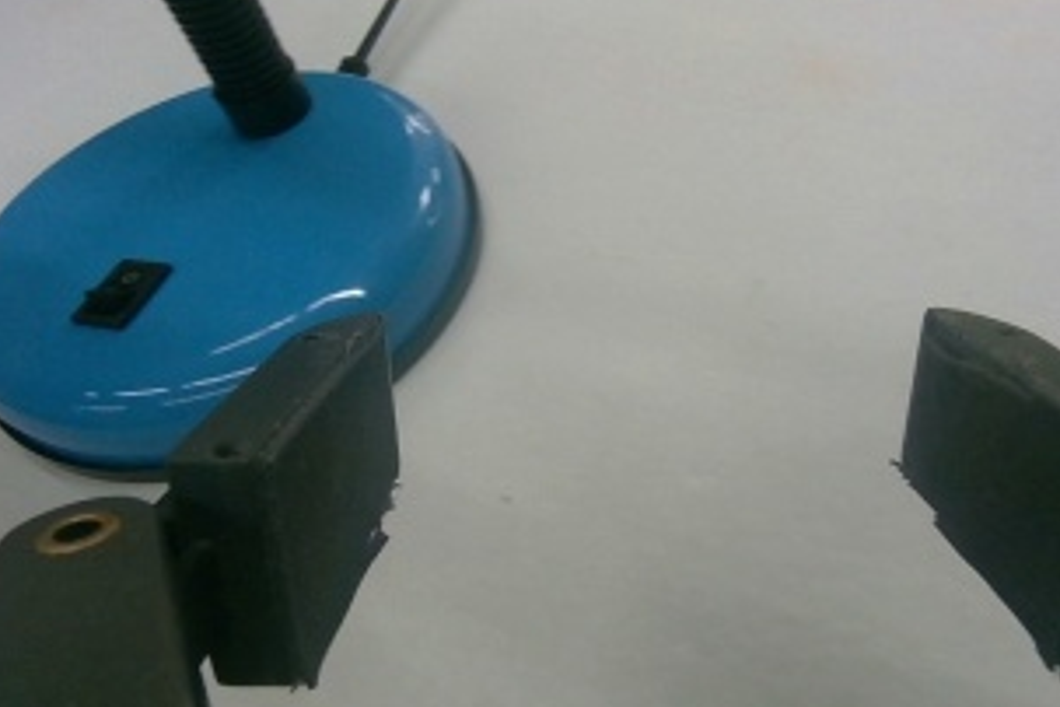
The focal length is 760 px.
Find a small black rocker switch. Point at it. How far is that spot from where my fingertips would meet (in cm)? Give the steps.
Where the fingertips would meet: pixel (657, 411), depth ~ 11.2 cm
Small black rocker switch: pixel (124, 295), depth ~ 18.2 cm
Forward = object depth - fingertip depth = 18.2 - 11.2 = 7.0 cm
Right of the fingertips ~ -12.3 cm
Down from the fingertips ~ -2.4 cm
Straight-line distance = sqrt(forward**2 + right**2 + down**2) = sqrt(7.0**2 + (-12.3)**2 + (-2.4)**2) = 14.4 cm
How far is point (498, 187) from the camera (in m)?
0.232
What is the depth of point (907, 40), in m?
0.253
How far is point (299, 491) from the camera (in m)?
0.073
